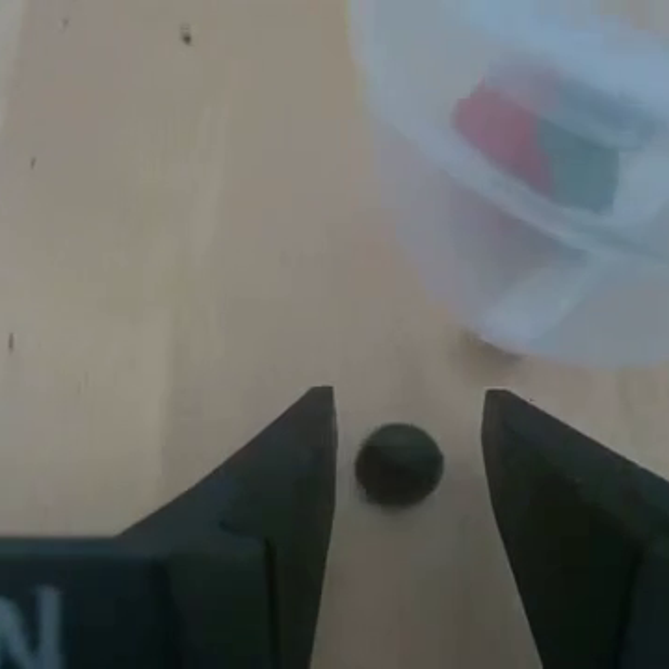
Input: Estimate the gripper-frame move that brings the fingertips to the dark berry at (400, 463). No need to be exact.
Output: 2 millimeters left / 10 millimeters down / 6 millimeters forward
